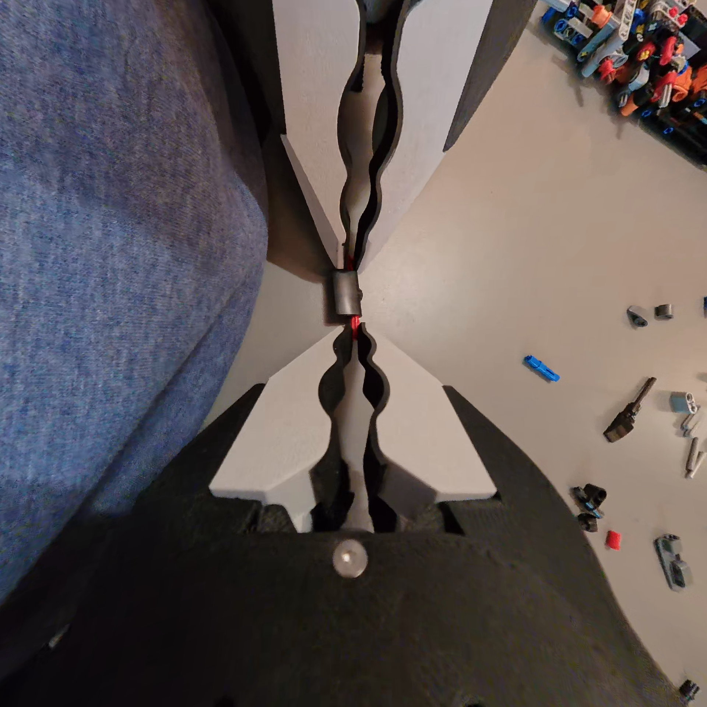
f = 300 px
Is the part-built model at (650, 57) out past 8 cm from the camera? yep
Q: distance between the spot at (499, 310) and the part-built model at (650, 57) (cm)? Just about 21.0 cm.
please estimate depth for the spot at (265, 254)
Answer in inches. That's 5.4 in.
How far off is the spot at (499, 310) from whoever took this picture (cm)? Approximately 18.0 cm.
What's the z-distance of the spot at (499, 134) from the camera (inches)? It's roughly 7.5 in from the lens.
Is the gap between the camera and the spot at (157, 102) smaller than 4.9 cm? nope
